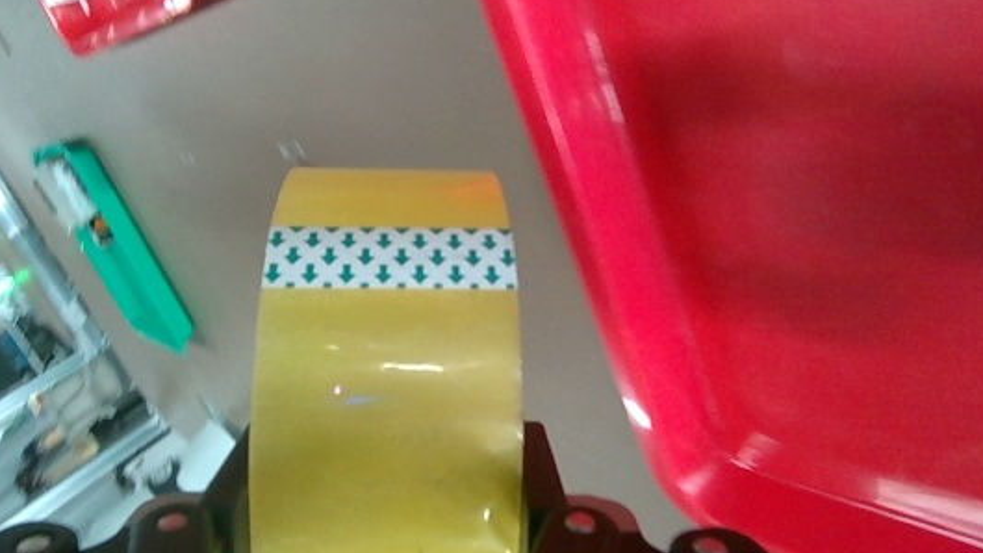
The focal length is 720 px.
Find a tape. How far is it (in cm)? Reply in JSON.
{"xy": [386, 308], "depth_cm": 13.5}
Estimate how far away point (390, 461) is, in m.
0.13
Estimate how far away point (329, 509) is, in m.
0.13
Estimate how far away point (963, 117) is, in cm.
20.5
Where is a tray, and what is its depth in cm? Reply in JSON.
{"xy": [817, 218], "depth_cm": 25.3}
